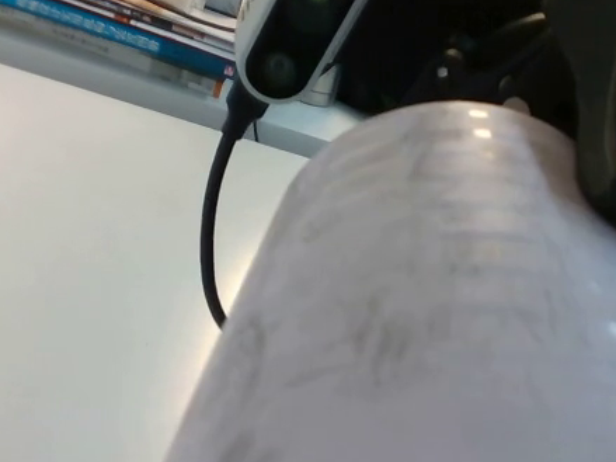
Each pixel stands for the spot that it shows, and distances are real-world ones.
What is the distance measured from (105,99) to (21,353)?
49.9cm

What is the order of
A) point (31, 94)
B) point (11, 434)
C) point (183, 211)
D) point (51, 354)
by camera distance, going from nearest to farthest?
point (11, 434), point (51, 354), point (183, 211), point (31, 94)

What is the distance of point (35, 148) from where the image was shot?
32.53 inches

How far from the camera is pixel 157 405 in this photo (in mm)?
546

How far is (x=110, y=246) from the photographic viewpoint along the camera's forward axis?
0.707 m

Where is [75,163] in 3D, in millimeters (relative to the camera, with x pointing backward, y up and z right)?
(-824, 64, -221)

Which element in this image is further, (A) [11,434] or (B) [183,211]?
(B) [183,211]

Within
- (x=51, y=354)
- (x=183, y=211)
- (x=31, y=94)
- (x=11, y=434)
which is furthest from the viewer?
(x=31, y=94)

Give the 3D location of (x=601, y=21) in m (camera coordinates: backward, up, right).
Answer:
(-0.138, 0.034, 0.047)

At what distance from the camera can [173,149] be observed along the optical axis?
92.7 centimetres

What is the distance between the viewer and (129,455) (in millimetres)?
499

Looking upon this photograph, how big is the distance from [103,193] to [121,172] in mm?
56

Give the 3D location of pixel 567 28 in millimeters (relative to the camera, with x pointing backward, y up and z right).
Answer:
(-143, 34, 44)

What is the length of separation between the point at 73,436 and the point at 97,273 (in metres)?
0.187

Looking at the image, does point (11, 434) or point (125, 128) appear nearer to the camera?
point (11, 434)

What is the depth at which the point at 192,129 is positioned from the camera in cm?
99.4

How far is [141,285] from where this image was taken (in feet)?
2.185

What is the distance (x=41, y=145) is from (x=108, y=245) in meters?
0.185

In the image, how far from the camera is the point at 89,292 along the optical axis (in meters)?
0.637

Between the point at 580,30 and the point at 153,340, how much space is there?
1.653ft

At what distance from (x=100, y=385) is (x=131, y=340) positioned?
0.189ft

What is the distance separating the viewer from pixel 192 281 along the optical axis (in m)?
0.696
